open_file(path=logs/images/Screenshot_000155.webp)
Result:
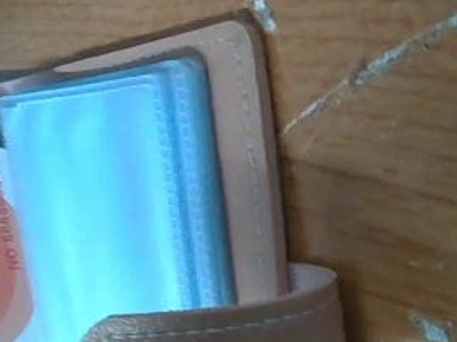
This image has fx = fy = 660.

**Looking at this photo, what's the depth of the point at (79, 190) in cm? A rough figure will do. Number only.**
14

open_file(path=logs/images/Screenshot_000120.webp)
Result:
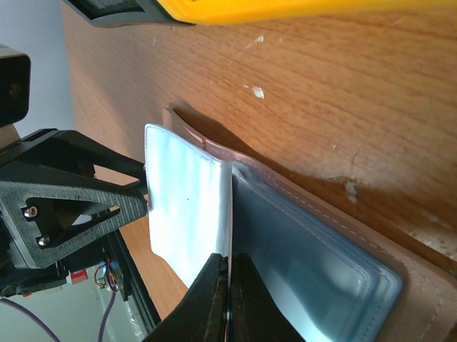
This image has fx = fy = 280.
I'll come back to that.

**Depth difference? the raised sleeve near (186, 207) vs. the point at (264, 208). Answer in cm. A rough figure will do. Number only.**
5

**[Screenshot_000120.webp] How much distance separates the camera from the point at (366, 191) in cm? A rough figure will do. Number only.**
8

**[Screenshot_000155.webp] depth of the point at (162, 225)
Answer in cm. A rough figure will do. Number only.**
12

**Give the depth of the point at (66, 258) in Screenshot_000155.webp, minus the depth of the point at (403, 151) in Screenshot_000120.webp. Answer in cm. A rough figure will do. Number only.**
8

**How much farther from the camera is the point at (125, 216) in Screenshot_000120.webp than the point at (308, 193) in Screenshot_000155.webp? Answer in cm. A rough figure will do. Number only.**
6

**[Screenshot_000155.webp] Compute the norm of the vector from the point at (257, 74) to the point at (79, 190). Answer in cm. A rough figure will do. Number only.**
5

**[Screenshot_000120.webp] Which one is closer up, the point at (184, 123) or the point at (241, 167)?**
point at (241, 167)

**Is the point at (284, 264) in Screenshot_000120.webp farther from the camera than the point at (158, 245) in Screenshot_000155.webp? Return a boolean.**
false

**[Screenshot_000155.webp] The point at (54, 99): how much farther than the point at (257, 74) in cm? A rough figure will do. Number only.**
3

